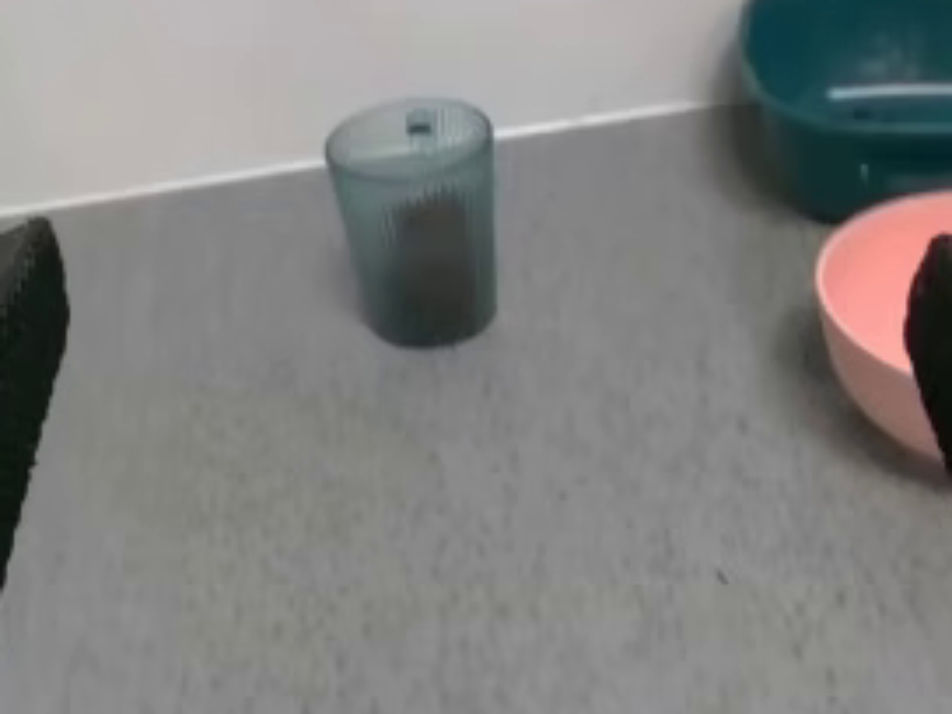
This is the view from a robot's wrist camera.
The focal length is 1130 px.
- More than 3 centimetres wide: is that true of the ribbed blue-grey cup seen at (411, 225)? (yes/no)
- Yes.
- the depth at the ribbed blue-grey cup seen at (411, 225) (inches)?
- 21.7 inches.
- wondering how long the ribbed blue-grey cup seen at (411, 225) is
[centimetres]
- 12.8 centimetres.
